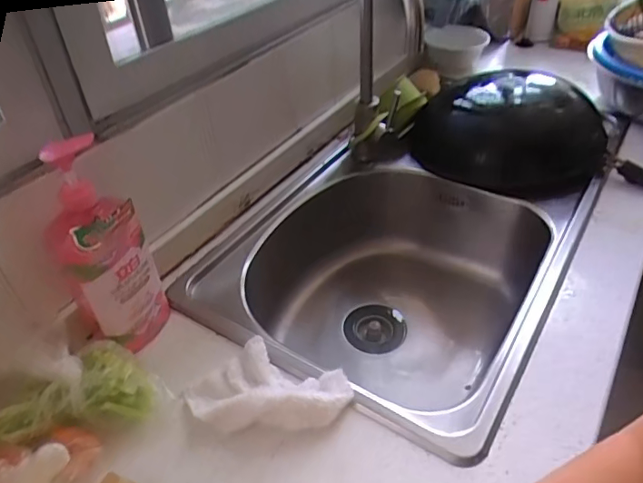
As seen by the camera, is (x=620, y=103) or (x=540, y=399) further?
(x=620, y=103)

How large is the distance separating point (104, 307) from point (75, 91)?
241 millimetres

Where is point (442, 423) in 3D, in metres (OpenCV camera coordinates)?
(0.131, 0.197, 0.552)

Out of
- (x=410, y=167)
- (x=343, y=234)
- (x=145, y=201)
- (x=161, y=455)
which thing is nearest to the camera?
(x=161, y=455)

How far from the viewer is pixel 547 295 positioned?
0.675m

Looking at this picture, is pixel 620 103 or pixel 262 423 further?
pixel 620 103

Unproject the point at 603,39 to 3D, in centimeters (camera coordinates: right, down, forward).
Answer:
(49.5, -35.4, 89.5)

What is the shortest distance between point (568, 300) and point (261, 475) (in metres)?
0.444

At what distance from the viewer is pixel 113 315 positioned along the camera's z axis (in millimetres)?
595

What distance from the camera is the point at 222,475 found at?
0.518 meters

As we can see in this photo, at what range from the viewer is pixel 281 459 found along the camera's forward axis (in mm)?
524

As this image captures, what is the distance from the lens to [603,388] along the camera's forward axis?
0.563m

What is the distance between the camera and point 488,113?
0.887 meters

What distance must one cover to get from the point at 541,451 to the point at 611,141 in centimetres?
59.2

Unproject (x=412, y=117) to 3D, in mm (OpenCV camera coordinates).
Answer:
(178, -242, 995)

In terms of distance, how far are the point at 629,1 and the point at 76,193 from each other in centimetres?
98.5

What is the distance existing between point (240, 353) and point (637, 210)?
0.632 m

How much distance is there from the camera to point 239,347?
62.3 cm

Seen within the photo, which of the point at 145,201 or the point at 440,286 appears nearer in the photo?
the point at 440,286

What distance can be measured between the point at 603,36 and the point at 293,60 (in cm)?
59.4

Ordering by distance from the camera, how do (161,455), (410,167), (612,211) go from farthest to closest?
(410,167) > (612,211) > (161,455)

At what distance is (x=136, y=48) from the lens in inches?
25.30

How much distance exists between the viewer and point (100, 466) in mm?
512
